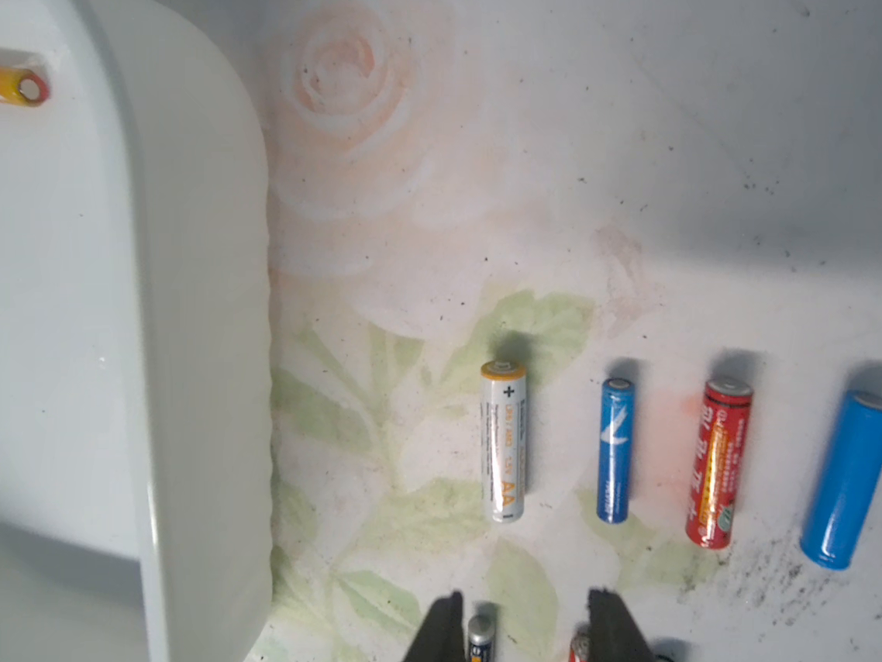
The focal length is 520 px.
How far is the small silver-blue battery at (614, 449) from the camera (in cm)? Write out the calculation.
True size ≈ 4.5 cm
Edge pixels: (611, 523), (618, 378)
Size in pixels = sqrt((618 - 611)^2 + (523 - 378)^2) = 145 px
Depth = focal length * true size / size in pixels = 520 * 4.5 / 145 = 16.1 cm
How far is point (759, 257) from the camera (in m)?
0.149
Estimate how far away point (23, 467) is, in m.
0.213
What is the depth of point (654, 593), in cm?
18.1
